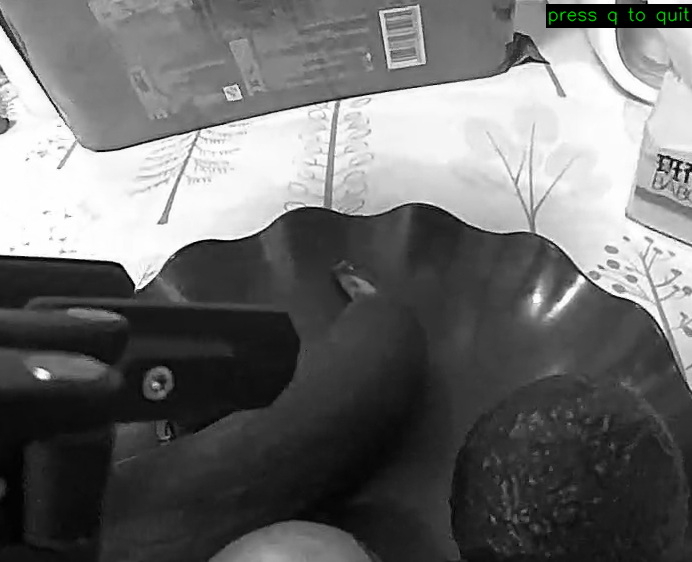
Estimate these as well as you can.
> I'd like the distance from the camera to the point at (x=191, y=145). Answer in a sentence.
Measured from the camera, the point at (x=191, y=145) is 346 mm away.
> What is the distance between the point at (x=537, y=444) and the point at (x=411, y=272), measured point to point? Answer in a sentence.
The straight-line distance between the point at (x=537, y=444) and the point at (x=411, y=272) is 107 mm.
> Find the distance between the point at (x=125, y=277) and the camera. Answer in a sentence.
From where the picture was taken, the point at (x=125, y=277) is about 150 mm away.
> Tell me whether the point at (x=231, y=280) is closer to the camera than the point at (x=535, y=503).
No.
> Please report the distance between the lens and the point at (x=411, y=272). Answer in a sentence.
Measured from the camera, the point at (x=411, y=272) is 224 mm away.
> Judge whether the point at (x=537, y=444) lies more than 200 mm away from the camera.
No.
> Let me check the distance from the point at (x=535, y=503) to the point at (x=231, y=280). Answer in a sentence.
As the crow flies, the point at (x=535, y=503) to the point at (x=231, y=280) is 150 mm.
